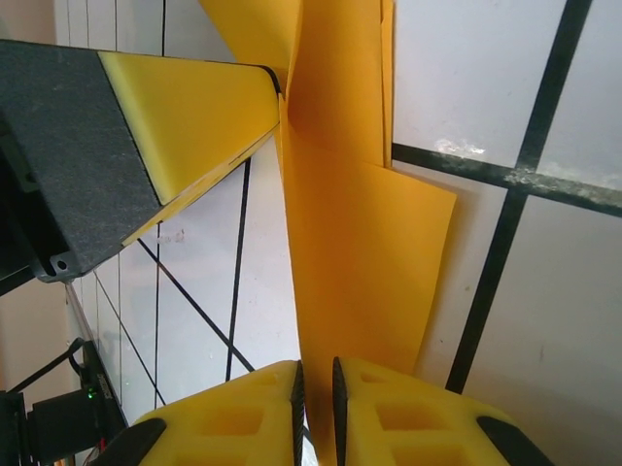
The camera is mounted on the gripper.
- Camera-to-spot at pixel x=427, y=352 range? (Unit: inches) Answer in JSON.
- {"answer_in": 3.6}
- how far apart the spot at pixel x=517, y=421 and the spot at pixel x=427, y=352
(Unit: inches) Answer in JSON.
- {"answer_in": 0.9}
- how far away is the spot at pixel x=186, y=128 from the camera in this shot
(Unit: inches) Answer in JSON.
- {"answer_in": 3.5}
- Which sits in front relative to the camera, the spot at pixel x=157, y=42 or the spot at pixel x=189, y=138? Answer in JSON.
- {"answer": "spot at pixel x=189, y=138"}
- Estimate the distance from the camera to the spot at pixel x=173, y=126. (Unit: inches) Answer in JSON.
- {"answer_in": 3.5}
